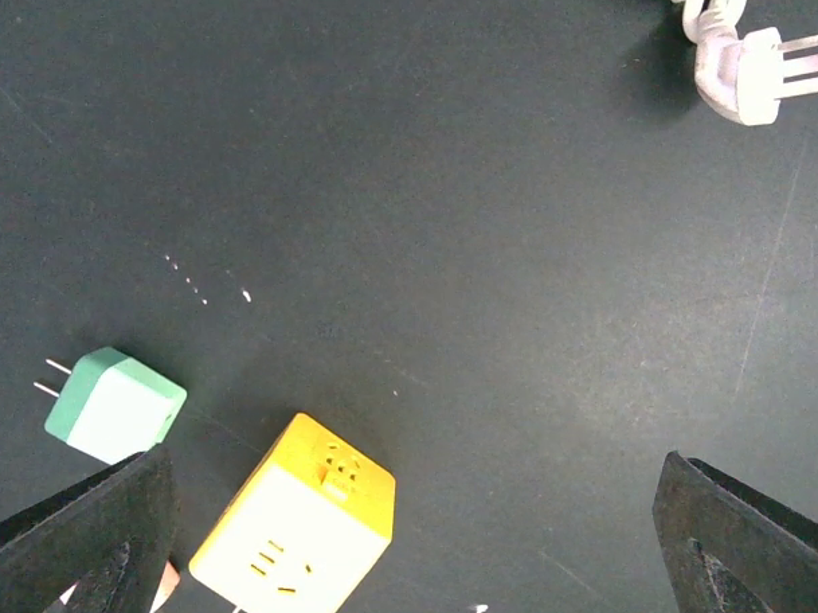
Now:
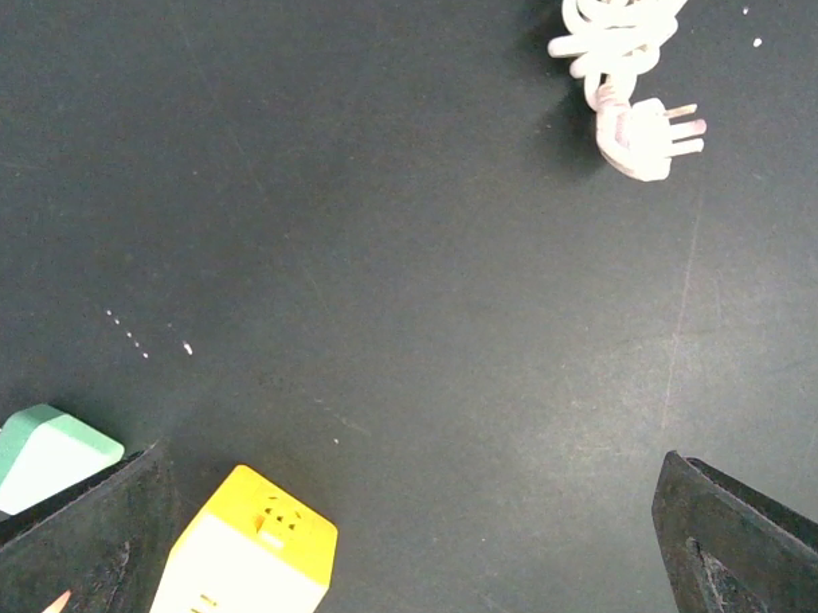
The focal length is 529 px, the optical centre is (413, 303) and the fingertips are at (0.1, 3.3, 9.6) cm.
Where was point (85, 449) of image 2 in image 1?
[150, 394]
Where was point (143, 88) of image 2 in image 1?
[194, 15]
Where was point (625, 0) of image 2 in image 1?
out of view
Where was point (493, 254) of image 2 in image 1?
[567, 203]
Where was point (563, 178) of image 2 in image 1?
[649, 120]
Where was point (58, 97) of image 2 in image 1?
[107, 27]
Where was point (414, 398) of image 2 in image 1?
[476, 352]
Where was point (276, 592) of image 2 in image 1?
[340, 542]
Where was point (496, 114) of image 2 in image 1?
[578, 46]
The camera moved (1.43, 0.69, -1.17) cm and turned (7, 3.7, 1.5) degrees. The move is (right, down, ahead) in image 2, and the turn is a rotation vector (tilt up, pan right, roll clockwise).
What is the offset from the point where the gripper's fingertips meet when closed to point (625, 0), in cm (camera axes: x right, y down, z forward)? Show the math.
Match in image 1: out of view, so can't triangulate
Depth by eye ≈ 23.8 cm
Right of the camera ≈ 9.7 cm
Down from the camera ≈ -13.8 cm
Offset = (right, down, depth) − fingertips = (9.7, -13.8, 23.8) − (0.1, 3.3, 9.6) = (9.6, -17.1, 14.2) cm
Is that point where the fingertips would close? no
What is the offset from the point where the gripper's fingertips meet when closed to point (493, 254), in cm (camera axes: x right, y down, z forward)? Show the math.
Match in image 1: (567, 203)
Lens distortion: small
Corrected for the turn = (567, 203) rotated by (-7, -3.7, -1.5) degrees = (527, 266)
Shift in x = 527 − 493 = 34 px
Pixels from centre = 527 − 413 = 114 px
Depth = (focal length × move right − pixels from centre × move ahead) / shift = (529 × 1.43 − 114 × (-1.17)) / 34 = (756.47 − (-133.38)) / 34 = 889.85 / 34 = 26.2 cm
Right of the camera = (x − centre x) × depth / focal length = (493 − 413) × 26.2 / 529 = 4.0 cm
Down from the camera = (y − centre y) × depth / focal length = (254 − 303) × 26.2 / 529 = -2.4 cm
Offset = (right, down, depth) − fingertips = (4.0, -2.4, 26.2) − (0.1, 3.3, 9.6) = (3.9, -5.7, 16.6) cm
Is that point where the fingertips would close? no
